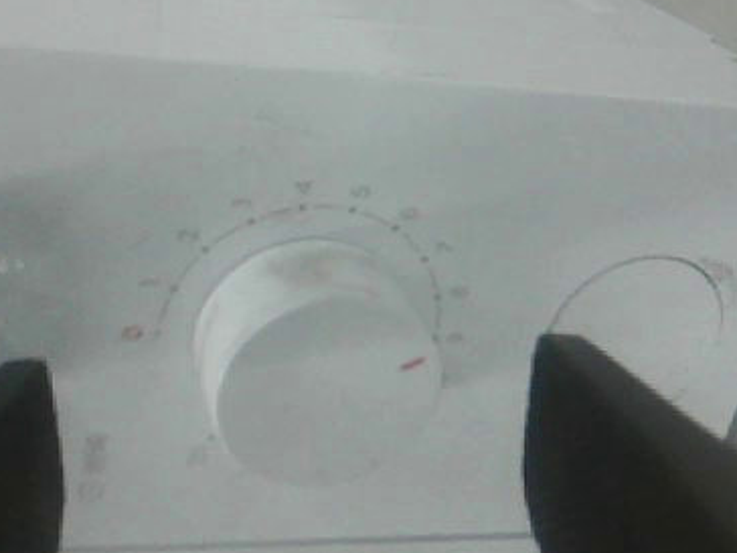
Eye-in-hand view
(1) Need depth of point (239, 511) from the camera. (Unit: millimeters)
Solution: 181 mm
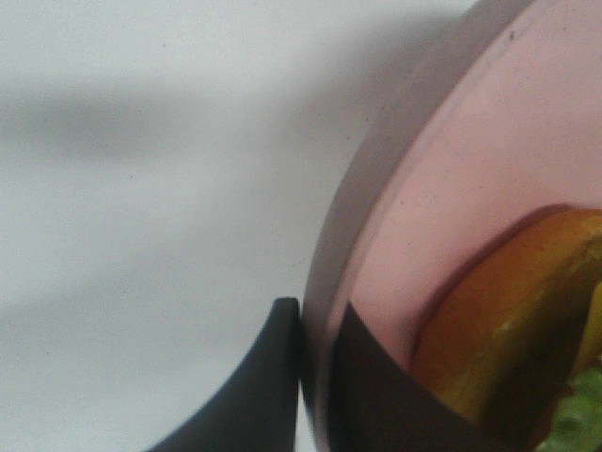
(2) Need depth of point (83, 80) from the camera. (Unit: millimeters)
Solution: 149 mm
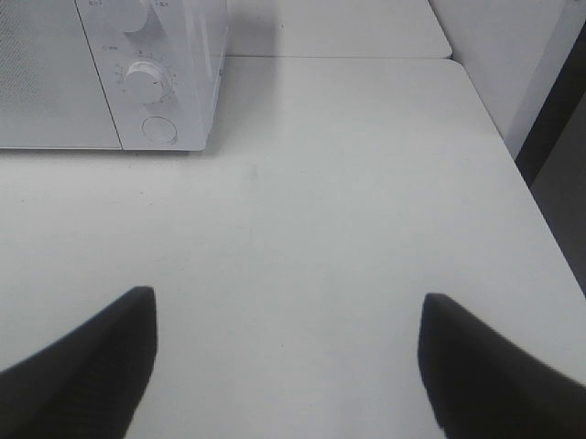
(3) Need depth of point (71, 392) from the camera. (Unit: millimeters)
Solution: 76 mm
